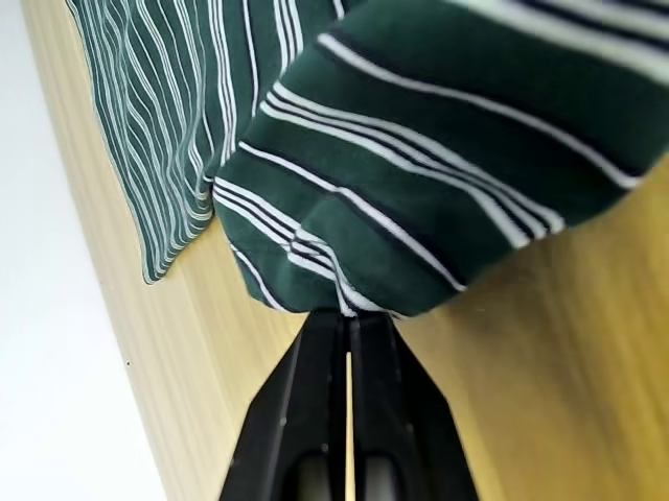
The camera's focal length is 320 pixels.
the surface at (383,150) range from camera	8.5 centimetres
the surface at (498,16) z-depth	6.8 centimetres
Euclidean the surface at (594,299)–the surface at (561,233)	2.1 centimetres
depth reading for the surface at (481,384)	10.9 centimetres
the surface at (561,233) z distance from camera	8.0 centimetres
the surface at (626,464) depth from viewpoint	8.6 centimetres
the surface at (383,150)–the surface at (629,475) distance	11.3 centimetres
